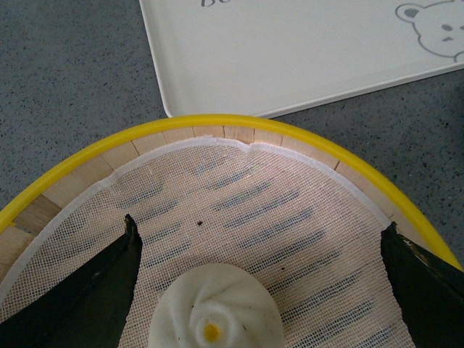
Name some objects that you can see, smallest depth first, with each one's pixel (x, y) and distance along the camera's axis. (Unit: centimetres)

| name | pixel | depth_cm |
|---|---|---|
| white steamed bun | [209, 305] | 11.3 |
| round bamboo steamer basket | [26, 216] | 14.0 |
| white mesh steamer cloth | [285, 217] | 16.5 |
| white rectangular tray | [260, 58] | 27.2 |

